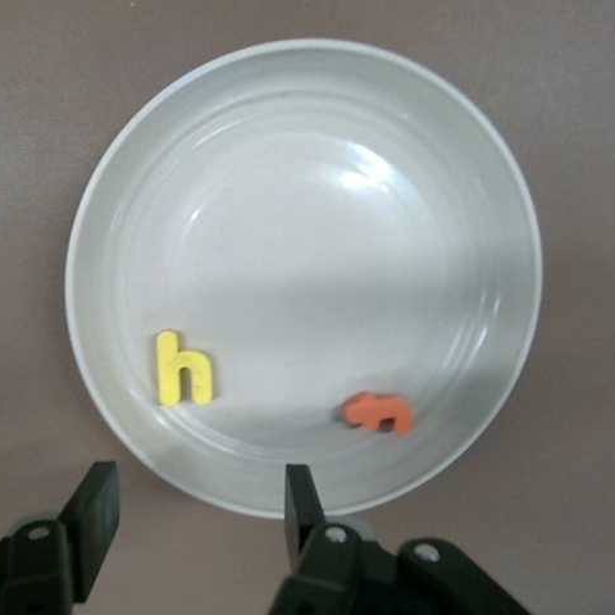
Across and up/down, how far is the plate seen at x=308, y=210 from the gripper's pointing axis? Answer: 4.3cm to the right; 9.6cm up
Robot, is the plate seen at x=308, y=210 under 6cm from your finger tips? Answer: No
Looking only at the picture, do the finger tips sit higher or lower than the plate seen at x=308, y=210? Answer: Lower
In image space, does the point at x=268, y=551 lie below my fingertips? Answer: Yes
